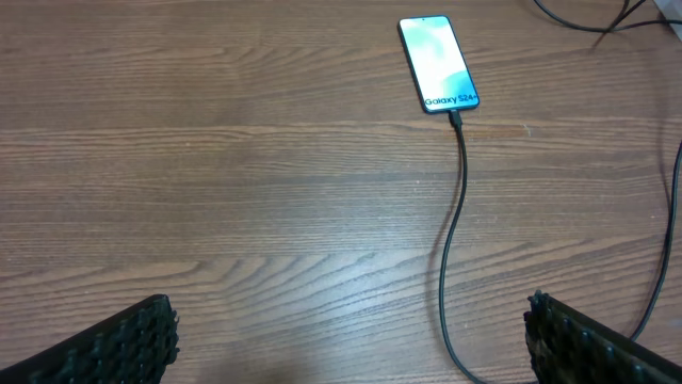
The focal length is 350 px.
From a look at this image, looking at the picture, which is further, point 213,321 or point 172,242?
point 172,242

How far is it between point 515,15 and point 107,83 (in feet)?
1.904

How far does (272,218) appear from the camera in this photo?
1.243 feet

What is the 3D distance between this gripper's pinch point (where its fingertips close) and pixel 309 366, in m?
0.270

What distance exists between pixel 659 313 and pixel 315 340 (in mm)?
369

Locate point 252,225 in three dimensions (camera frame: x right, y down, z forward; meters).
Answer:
(-0.097, 0.035, 0.374)

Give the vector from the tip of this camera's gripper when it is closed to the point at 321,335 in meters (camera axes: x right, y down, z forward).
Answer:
(-0.019, 0.106, 0.244)

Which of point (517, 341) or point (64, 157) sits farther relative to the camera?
point (64, 157)

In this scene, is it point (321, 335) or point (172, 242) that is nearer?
point (321, 335)

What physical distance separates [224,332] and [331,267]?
4.81 inches

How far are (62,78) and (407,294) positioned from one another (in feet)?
1.604

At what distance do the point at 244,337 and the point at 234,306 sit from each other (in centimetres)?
3.1

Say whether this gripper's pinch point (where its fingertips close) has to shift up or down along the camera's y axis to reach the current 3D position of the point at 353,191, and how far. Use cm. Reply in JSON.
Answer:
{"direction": "up", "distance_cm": 3.5}

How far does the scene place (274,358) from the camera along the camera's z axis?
1.080 feet

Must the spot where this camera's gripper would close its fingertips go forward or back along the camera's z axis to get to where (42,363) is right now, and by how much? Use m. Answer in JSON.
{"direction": "back", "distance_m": 0.043}

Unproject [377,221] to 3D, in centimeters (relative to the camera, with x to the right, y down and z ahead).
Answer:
(4.0, 3.2, 38.6)

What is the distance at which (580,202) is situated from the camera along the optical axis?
1.352 ft

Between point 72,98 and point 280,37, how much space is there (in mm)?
268

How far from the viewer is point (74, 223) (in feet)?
1.188

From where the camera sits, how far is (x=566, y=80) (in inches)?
18.94

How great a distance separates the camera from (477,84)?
0.466 m

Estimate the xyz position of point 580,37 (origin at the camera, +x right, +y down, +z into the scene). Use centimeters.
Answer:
(35.8, -23.3, 51.4)

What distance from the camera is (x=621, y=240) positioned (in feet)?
1.306

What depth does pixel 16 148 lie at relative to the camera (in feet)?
1.273

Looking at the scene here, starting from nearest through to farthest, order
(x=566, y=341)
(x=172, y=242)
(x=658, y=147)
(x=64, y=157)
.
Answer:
1. (x=566, y=341)
2. (x=172, y=242)
3. (x=64, y=157)
4. (x=658, y=147)

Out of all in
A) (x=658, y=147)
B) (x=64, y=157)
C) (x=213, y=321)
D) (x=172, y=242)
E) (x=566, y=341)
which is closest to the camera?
(x=566, y=341)

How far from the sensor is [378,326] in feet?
1.135
